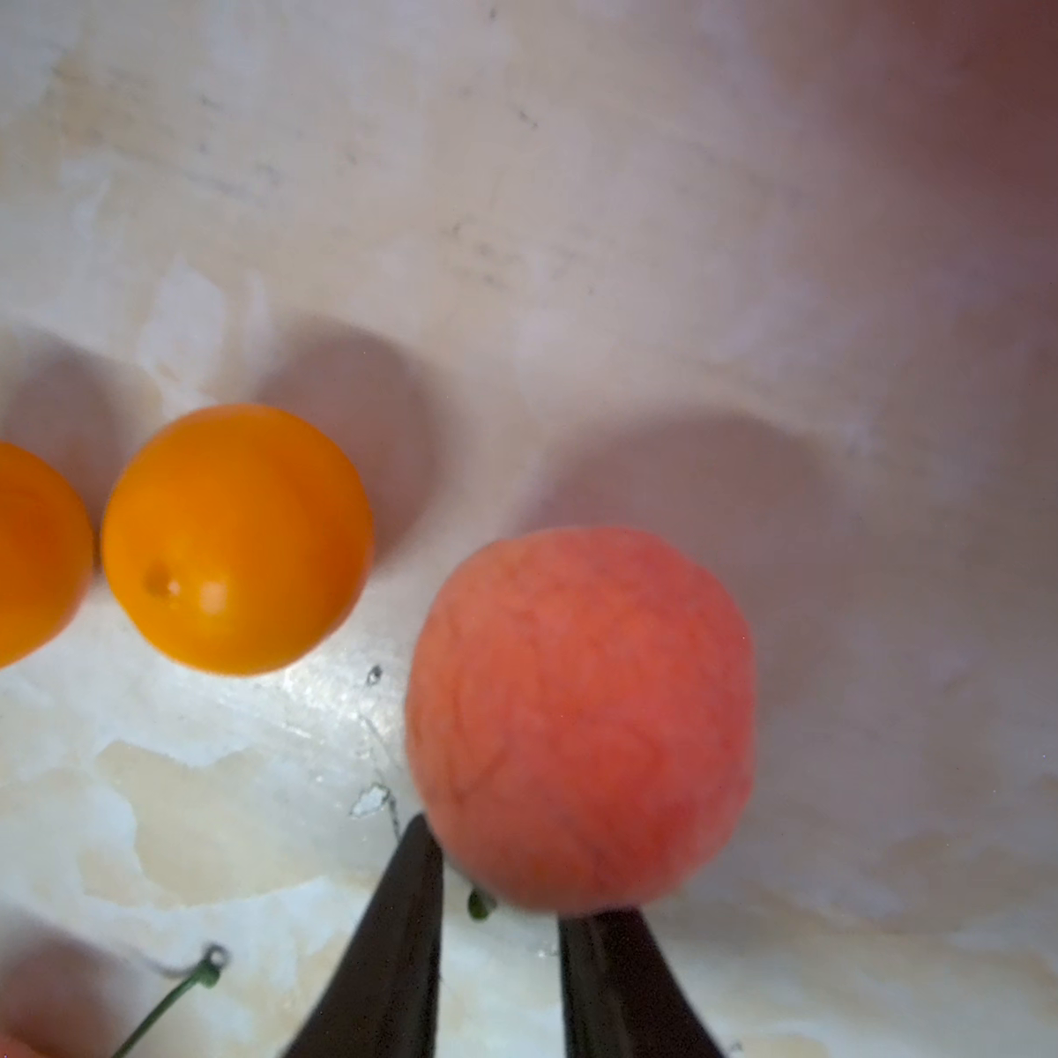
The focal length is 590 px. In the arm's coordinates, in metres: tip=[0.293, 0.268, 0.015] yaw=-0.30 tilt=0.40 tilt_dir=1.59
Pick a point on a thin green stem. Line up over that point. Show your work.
Thin green stem: at (205, 972)
Spot straight below the gripper: (494, 827)
Offset right in the image: about -0.052 m
Offset up in the image: about -0.030 m
Image right, in the arm's axes = (cos(yaw), sin(yaw)) = (cos(-0.30), sin(-0.30)) = (0.955, -0.296)
Image up, in the arm's axes = (-sin(yaw), cos(yaw)) = (0.296, 0.955)
Move = offset right * image right + offset up * image up = -0.052 * (0.955, -0.296) + (-0.030) * (0.296, 0.955) = (-0.059, -0.013) m
New position = tip + move = (0.293, 0.268) + (-0.059, -0.013) = (0.234, 0.255) m
Distance to move = sqrt((-0.059)^2 + (-0.013)^2) = 0.060 m
Lined up to begin with (within 0.02 m)? 0.060 >= 0.02, so no
